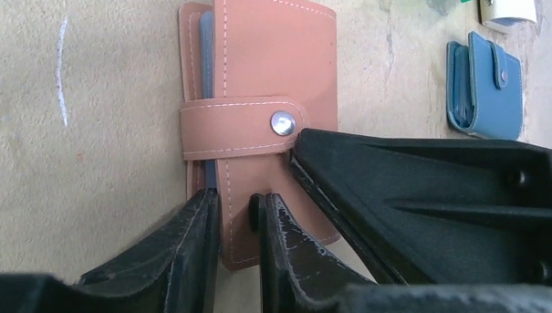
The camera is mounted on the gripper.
Query: Is the spot at x=527, y=195 nearer the camera than the spot at x=182, y=56, or is it the reverse?
Result: spot at x=527, y=195
Query: Tell which is farther away: the spot at x=344, y=34 or the spot at x=261, y=59.
Result: spot at x=344, y=34
Query: Find the depth of the spot at x=88, y=14. I need it in centimeters. Leave out the unit.
Result: 13
Query: As seen in the photo, which lies farther from the camera: the spot at x=506, y=254 or the spot at x=356, y=97?
Result: spot at x=356, y=97
